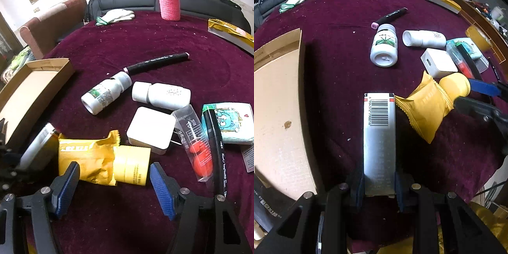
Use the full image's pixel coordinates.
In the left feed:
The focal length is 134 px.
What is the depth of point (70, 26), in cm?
115.6
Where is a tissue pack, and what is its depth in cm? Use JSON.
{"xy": [229, 123], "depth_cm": 11.7}
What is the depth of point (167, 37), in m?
0.279
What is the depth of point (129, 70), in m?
0.221
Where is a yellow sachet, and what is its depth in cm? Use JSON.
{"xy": [83, 162], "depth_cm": 14.4}
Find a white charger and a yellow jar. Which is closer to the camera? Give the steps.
White charger: pixel (148, 129), depth ~ 14.9 cm
Yellow jar: pixel (133, 166), depth ~ 12.7 cm
Comparison: 12.7 < 14.9
Closer to the camera: yellow jar
